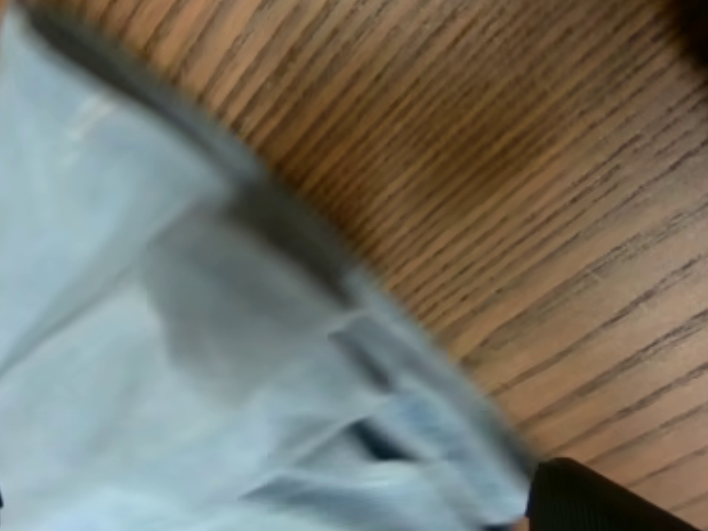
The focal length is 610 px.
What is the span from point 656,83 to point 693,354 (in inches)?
2.42

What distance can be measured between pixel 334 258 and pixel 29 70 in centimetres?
8.7

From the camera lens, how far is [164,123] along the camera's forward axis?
13.8 cm

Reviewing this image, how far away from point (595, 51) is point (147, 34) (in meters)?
0.091

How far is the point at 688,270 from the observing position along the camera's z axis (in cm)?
13.6

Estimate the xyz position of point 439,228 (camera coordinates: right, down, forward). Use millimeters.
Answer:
(19, -8, 141)

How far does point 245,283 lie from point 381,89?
0.191 ft

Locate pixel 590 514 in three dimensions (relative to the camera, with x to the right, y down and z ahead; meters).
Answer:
(0.030, 0.032, 0.084)

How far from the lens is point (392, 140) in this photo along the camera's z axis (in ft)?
0.437

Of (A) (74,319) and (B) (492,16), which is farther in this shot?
(A) (74,319)

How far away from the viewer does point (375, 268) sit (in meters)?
0.149

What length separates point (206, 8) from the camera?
0.126 metres

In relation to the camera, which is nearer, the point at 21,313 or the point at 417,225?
the point at 417,225

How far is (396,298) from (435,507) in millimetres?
69

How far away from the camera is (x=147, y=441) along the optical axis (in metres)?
0.187

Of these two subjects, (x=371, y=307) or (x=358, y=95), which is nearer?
(x=358, y=95)

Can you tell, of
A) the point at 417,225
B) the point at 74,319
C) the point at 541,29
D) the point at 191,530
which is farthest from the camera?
the point at 191,530

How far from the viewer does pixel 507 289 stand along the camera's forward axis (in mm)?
146

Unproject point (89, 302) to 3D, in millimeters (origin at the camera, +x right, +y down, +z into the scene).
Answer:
(-76, 11, 168)

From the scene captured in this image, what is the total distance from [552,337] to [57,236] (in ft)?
0.426

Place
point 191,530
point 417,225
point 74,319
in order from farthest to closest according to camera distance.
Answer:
point 191,530
point 74,319
point 417,225

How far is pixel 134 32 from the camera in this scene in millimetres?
131

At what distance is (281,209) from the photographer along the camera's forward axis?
14.6cm
